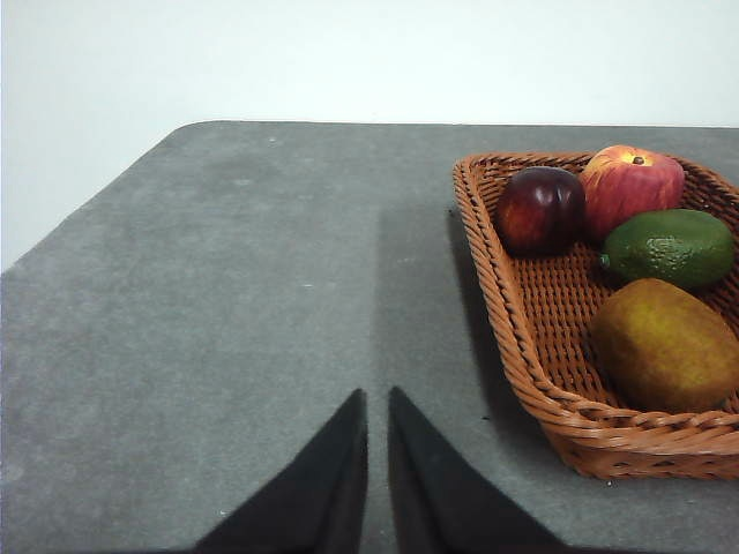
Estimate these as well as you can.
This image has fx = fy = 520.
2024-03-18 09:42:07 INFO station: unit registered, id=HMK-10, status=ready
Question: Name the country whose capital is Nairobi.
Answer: Kenya

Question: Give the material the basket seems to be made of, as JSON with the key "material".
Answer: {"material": "wicker"}

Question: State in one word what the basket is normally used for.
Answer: Storage

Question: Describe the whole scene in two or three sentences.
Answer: A brown woven basket holding four pieces of fruit sits at the right side of a grey surface. The rest of the surface is mostly empty, with a plain pale background behind it. Two dark gripper fingers reach in from the bottom edge.

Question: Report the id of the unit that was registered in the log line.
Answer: HMK-10

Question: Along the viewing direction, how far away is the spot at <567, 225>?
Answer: 14 inches.

